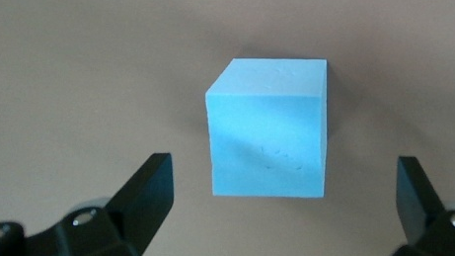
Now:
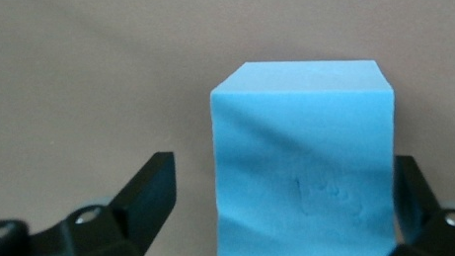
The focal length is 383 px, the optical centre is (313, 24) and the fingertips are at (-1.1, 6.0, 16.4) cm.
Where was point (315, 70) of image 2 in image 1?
[280, 70]
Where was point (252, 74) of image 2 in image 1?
[235, 73]
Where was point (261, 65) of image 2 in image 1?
[243, 63]
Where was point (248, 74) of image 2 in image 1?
[233, 73]
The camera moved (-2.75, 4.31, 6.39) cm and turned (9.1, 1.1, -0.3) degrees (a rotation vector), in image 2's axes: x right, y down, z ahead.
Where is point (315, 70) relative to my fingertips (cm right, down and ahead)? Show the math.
In image 1: (280, 70)
Lens distortion: small
With the camera's turn undone = (280, 70) rotated by (-9.1, -1.1, 0.3) degrees = (271, 133)
Disparity in y = 133 - 70 = 63 px
Pixels from centre = 133 - 24 = 109 px
Depth = (focal length · move down - pixels from centre · move ahead) / disparity = (383 · 4.31 - 109 · 6.39) / 63 = (1650.73 - 696.51) / 63 = 954.22 / 63 = 15.1 cm
Right of the camera = (x - centre x) · depth / focal length = (315 - 313) · 15.1 / 383 = 0.1 cm
Down from the camera = (y - centre y) · depth / focal length = (70 - 24) · 15.1 / 383 = 1.8 cm
Offset = (right, down, depth) - fingertips = (0.1, 1.8, 15.1) - (-1.1, 6.0, 16.4) = (1.2, -4.2, -1.3) cm
Is that point where the fingertips would close? no
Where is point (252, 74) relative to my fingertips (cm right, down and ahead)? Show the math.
In image 1: (235, 73)
Lens distortion: small
With the camera's turn undone = (235, 73) rotated by (-9.1, -1.1, 0.3) degrees = (224, 137)
Disparity in y = 137 - 74 = 63 px
Pixels from centre = 137 - 24 = 113 px
Depth = (focal length · move down - pixels from centre · move ahead) / disparity = (383 · 4.31 - 113 · 6.39) / 63 = (1650.73 - 722.07) / 63 = 928.66 / 63 = 14.7 cm
Right of the camera = (x - centre x) · depth / focal length = (252 - 313) · 14.7 / 383 = -2.3 cm
Down from the camera = (y - centre y) · depth / focal length = (74 - 24) · 14.7 / 383 = 1.9 cm
Offset = (right, down, depth) - fingertips = (-2.3, 1.9, 14.7) - (-1.1, 6.0, 16.4) = (-1.2, -4.1, -1.7) cm
Is that point where the fingertips would close? no
